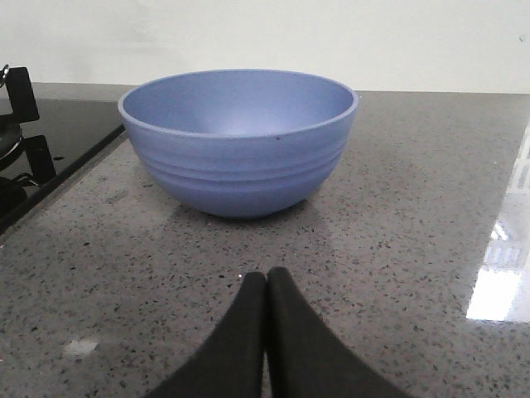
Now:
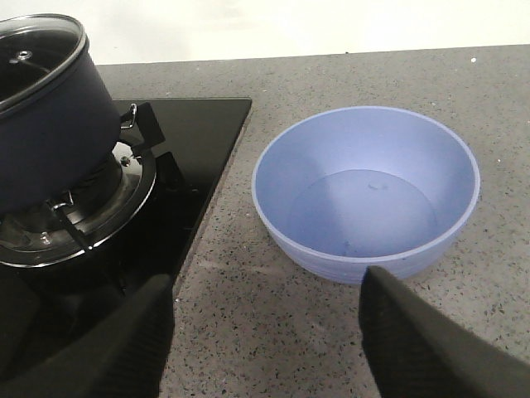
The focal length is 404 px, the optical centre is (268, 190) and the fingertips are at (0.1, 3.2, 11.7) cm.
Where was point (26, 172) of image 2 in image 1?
out of view
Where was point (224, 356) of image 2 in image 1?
[48, 294]
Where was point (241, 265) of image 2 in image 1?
[99, 217]
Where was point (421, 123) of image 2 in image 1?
[306, 80]
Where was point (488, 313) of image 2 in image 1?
[374, 248]
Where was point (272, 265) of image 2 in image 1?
[139, 217]
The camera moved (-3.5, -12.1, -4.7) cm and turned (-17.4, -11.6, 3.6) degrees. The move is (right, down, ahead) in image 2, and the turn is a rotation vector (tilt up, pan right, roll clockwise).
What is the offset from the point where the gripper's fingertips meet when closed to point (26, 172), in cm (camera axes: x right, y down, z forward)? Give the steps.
Match in image 1: out of view, so can't triangulate
Depth: about 29.5 cm
Right of the camera: about -17.5 cm
Down from the camera: about -1.3 cm
Offset = (right, down, depth) - fingertips = (-17.5, -1.3, 29.5) - (0.1, 3.2, 11.7) = (-17.6, -4.5, 17.8) cm
Would closing now pinch that exact spot? no
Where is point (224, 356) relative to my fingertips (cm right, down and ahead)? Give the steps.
Match in image 1: (48, 294)
Lens distortion: small
Without the rotation = (48, 294) rotated by (17.4, 11.6, -3.6) degrees = (153, 175)
Shift in y = 175 - 356 = -181 px
Pixels from centre = 175 - 190 = -15 px
Depth = (focal length * move down - pixels from centre * move ahead) / shift = (404 * (-12.1) - (-15) * (-4.7)) / (-181) = (-4888.4 - 70.5) / (-181) = -4958.9 / (-181) = 27.4 cm
Right of the camera: about -2.9 cm
Down from the camera: about 11.1 cm
Offset = (right, down, depth) - fingertips = (-2.9, 11.1, 27.4) - (0.1, 3.2, 11.7) = (-3.0, 7.9, 15.7) cm
Would closing now pinch that exact spot? no
